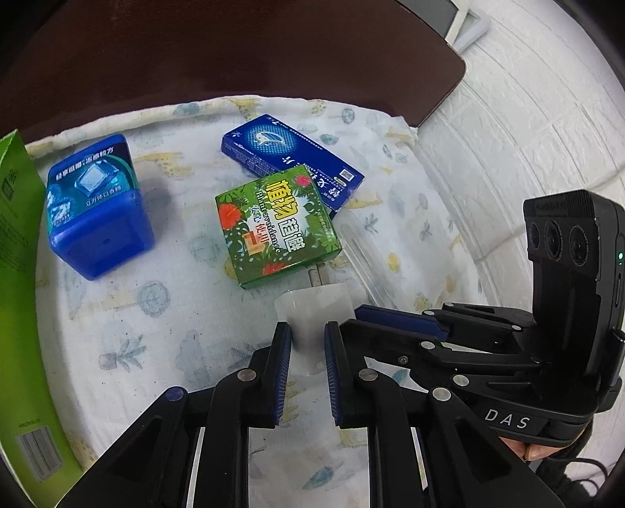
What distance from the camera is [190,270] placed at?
12.7 cm

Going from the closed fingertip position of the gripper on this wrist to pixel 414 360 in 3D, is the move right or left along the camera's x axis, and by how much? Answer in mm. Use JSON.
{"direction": "right", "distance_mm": 47}

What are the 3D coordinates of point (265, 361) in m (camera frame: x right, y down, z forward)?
(-0.018, 0.038, 0.091)

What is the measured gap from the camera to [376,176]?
23.1cm

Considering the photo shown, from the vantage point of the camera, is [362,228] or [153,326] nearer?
[153,326]

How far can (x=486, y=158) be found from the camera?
258 mm

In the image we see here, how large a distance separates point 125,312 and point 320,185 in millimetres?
146

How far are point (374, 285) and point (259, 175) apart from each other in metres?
0.12

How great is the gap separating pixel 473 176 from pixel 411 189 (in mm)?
143

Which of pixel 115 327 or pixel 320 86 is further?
pixel 320 86

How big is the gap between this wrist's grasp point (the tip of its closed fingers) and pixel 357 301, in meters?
0.05

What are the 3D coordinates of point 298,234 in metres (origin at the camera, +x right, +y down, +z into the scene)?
(-0.006, -0.016, 0.125)

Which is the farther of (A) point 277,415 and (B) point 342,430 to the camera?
(B) point 342,430

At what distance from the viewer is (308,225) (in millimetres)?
125

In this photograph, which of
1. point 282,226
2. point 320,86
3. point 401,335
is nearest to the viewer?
point 401,335

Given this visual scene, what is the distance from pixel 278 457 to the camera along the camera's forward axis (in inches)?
4.22

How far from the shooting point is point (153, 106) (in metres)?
0.13

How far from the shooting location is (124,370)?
91 millimetres

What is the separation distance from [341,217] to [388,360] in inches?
4.64

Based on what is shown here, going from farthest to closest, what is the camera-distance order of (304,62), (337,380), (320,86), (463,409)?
1. (320,86)
2. (304,62)
3. (337,380)
4. (463,409)

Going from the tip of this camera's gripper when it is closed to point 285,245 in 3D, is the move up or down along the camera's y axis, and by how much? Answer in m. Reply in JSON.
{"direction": "up", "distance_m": 0.045}

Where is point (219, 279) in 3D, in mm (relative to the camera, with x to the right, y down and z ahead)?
(-52, 8, 133)

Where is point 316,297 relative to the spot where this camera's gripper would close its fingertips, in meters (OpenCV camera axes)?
(0.003, -0.019, -0.006)

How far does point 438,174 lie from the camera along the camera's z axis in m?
0.33

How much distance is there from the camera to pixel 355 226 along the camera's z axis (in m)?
0.19

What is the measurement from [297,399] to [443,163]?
0.38 meters

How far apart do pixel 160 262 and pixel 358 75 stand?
24.1cm
